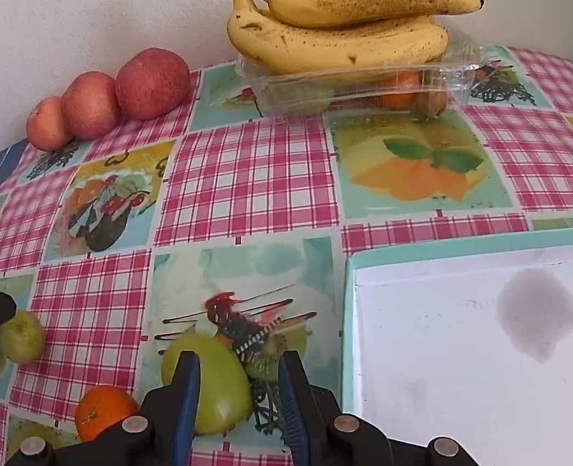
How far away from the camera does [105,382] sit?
0.168 metres

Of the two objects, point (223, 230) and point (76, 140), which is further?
point (76, 140)

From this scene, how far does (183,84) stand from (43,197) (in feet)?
0.604

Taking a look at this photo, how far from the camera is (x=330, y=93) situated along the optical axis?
215mm

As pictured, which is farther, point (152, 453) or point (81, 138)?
point (81, 138)

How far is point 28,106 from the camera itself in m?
0.362

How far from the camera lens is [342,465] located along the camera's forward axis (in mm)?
61

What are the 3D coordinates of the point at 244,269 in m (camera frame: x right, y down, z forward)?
(-0.024, 0.021, 0.192)

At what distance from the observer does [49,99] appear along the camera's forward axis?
1.015 ft

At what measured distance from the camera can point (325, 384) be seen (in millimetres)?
152

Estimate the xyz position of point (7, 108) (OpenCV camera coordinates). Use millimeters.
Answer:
(-406, -209, 356)

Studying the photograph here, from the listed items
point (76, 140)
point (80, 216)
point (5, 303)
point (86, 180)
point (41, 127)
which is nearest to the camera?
point (5, 303)

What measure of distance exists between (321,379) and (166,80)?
0.283 meters

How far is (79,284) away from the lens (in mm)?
211

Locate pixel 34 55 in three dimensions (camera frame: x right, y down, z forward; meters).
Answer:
(-0.311, -0.249, 0.305)

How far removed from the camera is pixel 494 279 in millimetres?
158

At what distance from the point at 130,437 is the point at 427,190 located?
0.198 metres

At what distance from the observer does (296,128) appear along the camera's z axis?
0.255 m

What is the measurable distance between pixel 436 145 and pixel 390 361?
152mm

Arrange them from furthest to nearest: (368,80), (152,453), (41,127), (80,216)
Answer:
(41,127) > (80,216) > (368,80) > (152,453)

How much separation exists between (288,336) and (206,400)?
5.5cm

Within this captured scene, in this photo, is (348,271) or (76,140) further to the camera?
(76,140)

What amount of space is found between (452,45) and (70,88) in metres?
0.367
